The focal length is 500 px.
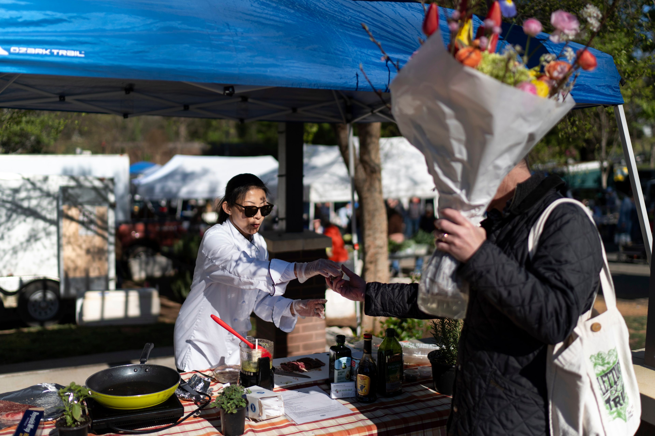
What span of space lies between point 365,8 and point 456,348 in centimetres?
243

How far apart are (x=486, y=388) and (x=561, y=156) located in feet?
45.8

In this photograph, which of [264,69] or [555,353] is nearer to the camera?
[555,353]

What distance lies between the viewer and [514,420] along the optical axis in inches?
61.2

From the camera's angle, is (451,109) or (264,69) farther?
(264,69)

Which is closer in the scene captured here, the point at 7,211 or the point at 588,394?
the point at 588,394

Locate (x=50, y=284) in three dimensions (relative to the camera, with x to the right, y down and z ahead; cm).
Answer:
(-451, 108, 817)

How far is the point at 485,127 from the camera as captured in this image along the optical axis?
1332mm

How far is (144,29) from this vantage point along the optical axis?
8.21 ft

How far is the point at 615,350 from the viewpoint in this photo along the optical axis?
1.59 metres

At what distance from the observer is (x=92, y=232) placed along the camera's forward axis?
28.0 feet

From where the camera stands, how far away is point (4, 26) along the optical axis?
220 cm

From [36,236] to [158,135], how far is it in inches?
1141

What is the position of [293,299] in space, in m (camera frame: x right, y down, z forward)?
(-0.30, 0.71, 4.40)

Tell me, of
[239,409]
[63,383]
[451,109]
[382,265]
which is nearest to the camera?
[451,109]

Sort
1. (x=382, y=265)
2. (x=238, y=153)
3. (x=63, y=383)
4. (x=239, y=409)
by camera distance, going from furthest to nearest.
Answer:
(x=238, y=153) → (x=382, y=265) → (x=63, y=383) → (x=239, y=409)

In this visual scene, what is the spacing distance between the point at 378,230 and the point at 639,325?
4.31 m

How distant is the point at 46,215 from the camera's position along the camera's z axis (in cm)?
829

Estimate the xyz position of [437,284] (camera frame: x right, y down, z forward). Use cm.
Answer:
(35, 21, 157)

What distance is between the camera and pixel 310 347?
17.5ft

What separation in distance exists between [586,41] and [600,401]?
5430 millimetres

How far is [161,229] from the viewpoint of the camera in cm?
1282

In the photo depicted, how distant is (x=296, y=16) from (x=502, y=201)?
1944mm
